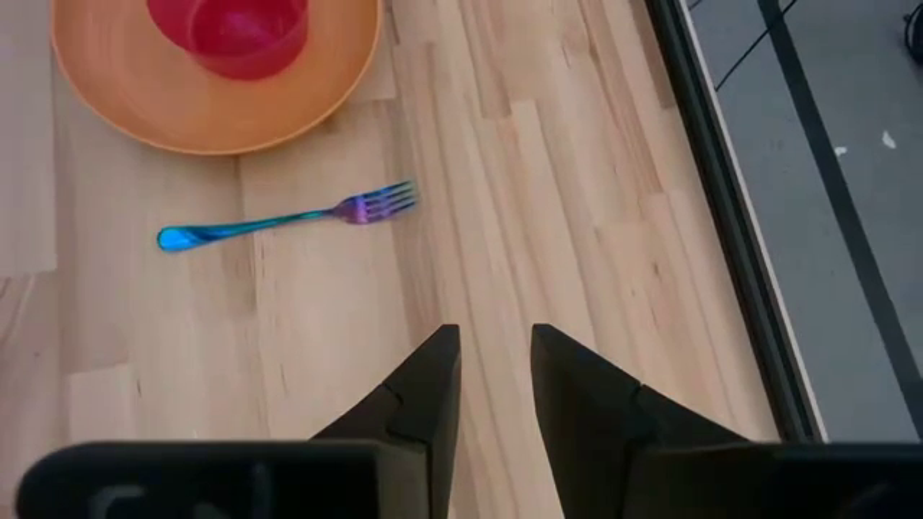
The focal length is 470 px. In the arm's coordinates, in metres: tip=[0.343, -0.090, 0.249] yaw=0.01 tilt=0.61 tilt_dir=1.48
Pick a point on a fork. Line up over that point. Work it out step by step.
Fork: at (369, 208)
Where the gripper would land: (446, 371)
Error right in the picture ≈ -0.063 m
Error up in the picture ≈ 0.127 m
Picture right, in the arm's axes = (cos(yaw), sin(yaw)) = (cos(0.01), sin(0.01)) = (1.000, 0.010)
Picture up, in the arm's axes = (-sin(yaw), cos(yaw)) = (-0.010, 1.000)
Move = error right × picture right + error up × picture up = -0.063 × (1.000, 0.010) + 0.127 × (-0.010, 1.000) = (-0.064, 0.126) m
Target = tip + move = (0.343, -0.090) + (-0.064, 0.126) = (0.279, 0.036) m
Length of the move = √((-0.064)² + 0.126²) = 0.141 m
Lined up already (within 0.02 m)? 0.141 ≥ 0.02, so no
